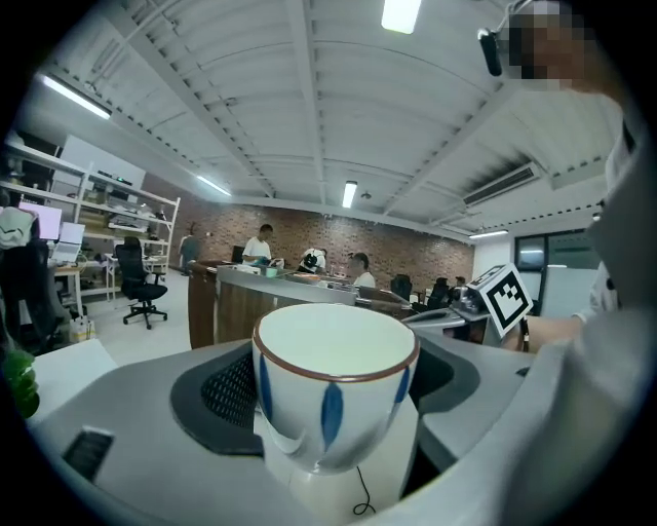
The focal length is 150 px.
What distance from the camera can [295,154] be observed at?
2306 mm

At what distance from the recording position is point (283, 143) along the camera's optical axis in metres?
2.014

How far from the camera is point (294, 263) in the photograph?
4.046 m

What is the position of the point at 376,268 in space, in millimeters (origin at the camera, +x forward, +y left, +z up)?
(4069, -1265, -205)

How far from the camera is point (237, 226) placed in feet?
13.269

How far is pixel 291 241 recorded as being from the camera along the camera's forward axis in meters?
4.056

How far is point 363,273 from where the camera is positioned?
2.018m

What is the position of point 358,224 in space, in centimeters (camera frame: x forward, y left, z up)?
(409.3, -79.9, 99.3)

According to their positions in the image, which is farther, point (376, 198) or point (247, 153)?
point (376, 198)

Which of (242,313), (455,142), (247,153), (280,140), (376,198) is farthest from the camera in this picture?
(376,198)

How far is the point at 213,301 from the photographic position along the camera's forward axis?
2.453 feet

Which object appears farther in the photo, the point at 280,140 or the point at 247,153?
the point at 247,153

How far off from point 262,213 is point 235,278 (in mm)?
3904

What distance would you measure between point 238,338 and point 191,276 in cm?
48.5

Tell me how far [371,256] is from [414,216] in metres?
1.736

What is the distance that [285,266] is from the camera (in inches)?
159.05

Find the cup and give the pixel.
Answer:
(335,395)

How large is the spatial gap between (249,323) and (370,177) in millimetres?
3010
